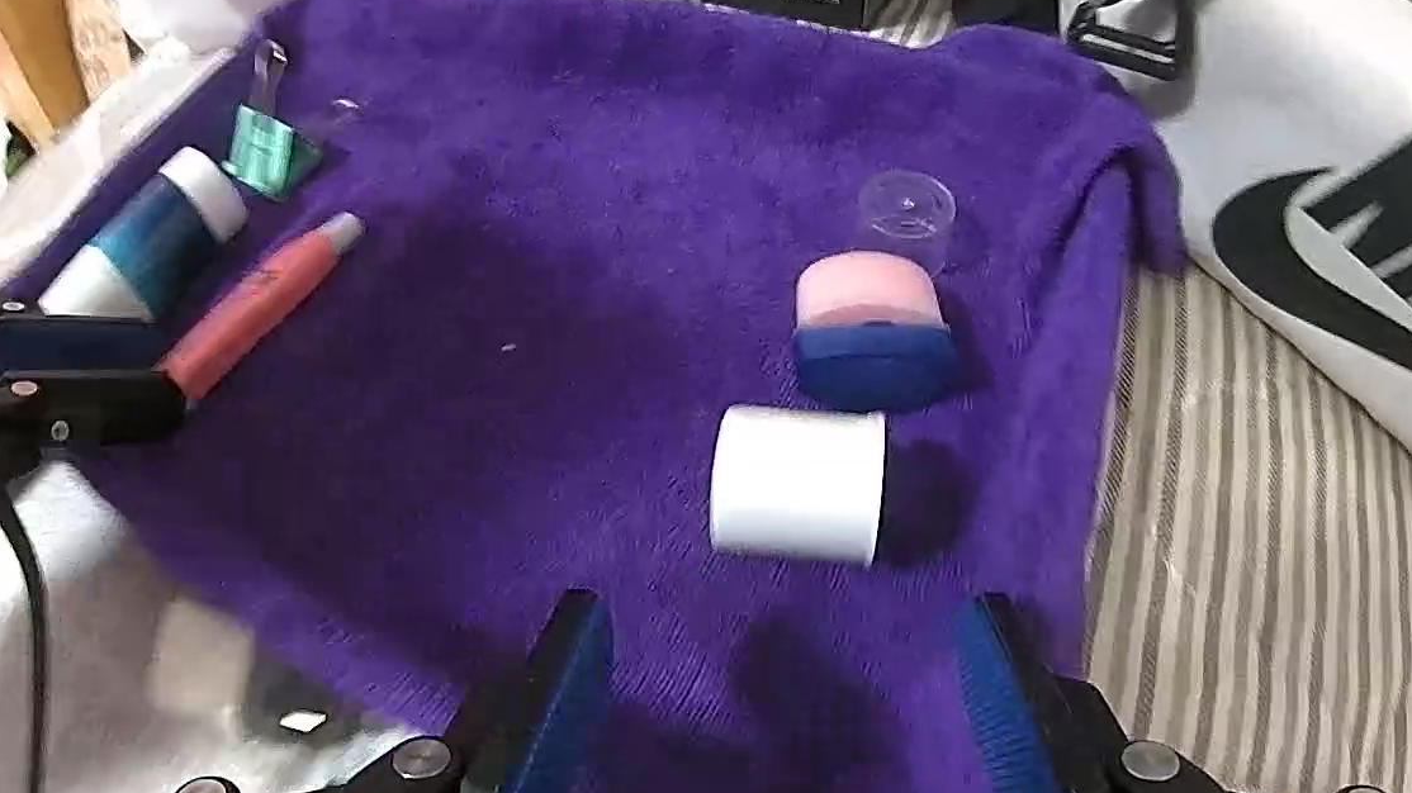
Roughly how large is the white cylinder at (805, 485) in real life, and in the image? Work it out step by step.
Actual size ≈ 3.2 cm
Endpoints: (712, 480), (883, 490)
Apparent size = √((883 − 712)² + (490 − 480)²) = 171 px
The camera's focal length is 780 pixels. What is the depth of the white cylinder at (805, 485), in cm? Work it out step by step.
Distance = focal length × actual size / apparent size = 780 × 3.2 / 171 = 14.6 cm
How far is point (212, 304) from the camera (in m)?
0.202
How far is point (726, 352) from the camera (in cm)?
19.0
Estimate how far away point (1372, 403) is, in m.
0.175
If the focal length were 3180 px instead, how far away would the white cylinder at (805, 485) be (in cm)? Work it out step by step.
Distance = focal length × actual size / apparent size = 3180 × 3.2 / 171 = 59.5 cm
